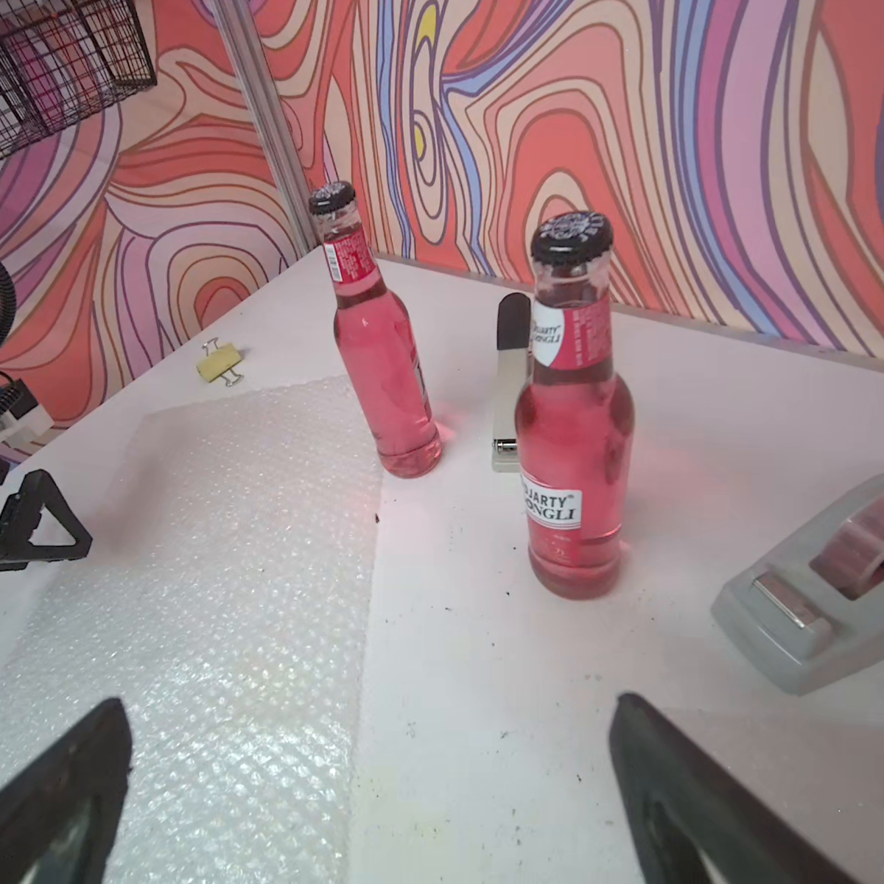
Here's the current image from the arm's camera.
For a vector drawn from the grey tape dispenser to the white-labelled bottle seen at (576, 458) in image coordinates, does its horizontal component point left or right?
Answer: left
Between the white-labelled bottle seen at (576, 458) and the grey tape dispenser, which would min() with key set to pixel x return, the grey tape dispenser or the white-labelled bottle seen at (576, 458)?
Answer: the white-labelled bottle
